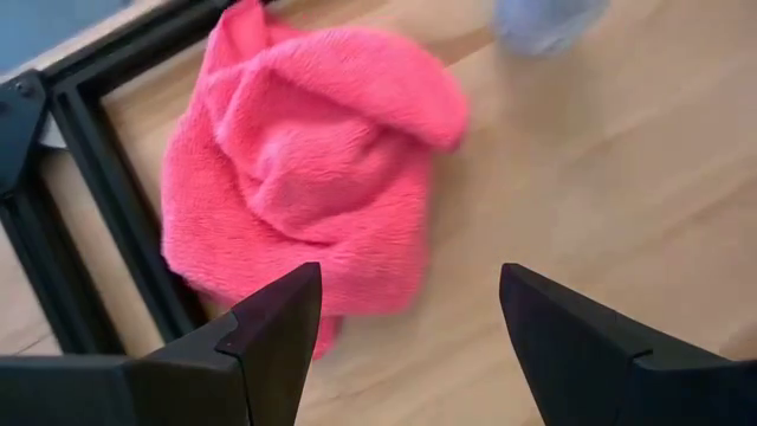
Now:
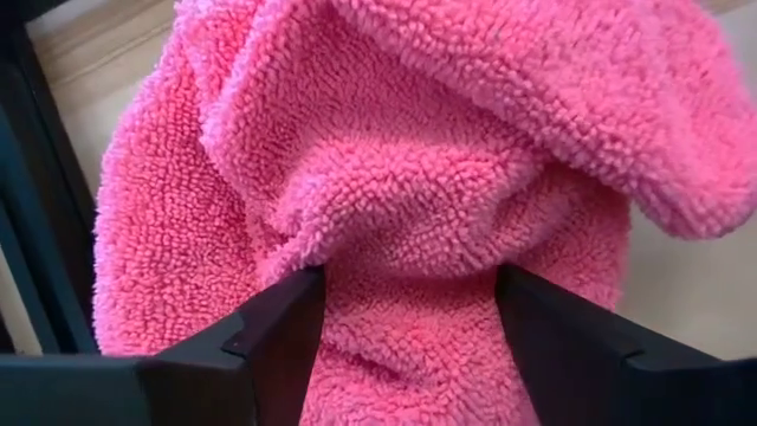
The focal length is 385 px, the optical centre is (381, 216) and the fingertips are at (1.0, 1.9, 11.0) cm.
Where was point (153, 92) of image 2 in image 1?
[187, 121]
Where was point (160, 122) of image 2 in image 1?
[192, 136]
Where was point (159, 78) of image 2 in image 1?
[189, 115]
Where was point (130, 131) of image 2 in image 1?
[177, 142]
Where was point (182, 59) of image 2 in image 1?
[201, 105]
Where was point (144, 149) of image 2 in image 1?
[185, 151]
